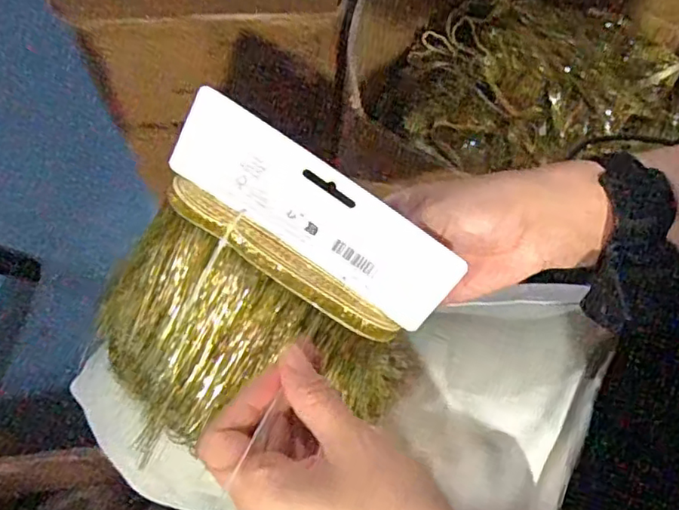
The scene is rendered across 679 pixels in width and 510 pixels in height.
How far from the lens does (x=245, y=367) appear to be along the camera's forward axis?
36.1 centimetres

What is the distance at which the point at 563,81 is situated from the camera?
0.902 meters

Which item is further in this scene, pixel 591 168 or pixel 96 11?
pixel 96 11

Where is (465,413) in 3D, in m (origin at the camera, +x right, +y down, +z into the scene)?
(0.083, 0.104, 0.395)

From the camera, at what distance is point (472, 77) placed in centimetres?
85.3

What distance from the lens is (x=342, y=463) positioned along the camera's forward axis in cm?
26.0

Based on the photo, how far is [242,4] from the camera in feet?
2.319

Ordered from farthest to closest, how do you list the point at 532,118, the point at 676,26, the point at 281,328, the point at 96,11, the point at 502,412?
the point at 676,26 → the point at 532,118 → the point at 96,11 → the point at 502,412 → the point at 281,328

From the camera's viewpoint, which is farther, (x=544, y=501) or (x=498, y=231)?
(x=544, y=501)

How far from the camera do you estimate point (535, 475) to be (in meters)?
0.382

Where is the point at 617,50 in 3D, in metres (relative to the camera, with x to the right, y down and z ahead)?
(0.447, -0.330, 0.973)

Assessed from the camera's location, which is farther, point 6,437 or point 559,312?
point 6,437

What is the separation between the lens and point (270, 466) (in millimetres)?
258

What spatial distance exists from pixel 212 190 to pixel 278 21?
45.6 cm

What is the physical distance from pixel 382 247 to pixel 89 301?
0.834 m

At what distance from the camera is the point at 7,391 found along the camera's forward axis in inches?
36.96

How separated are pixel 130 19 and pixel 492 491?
0.643 meters

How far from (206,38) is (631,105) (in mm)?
646

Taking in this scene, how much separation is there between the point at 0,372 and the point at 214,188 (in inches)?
30.86

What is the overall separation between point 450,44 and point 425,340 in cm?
61.3

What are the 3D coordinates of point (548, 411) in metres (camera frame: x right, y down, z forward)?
(0.135, 0.101, 0.390)

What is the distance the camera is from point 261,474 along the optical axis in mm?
255

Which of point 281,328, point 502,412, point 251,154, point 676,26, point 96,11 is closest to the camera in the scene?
point 251,154
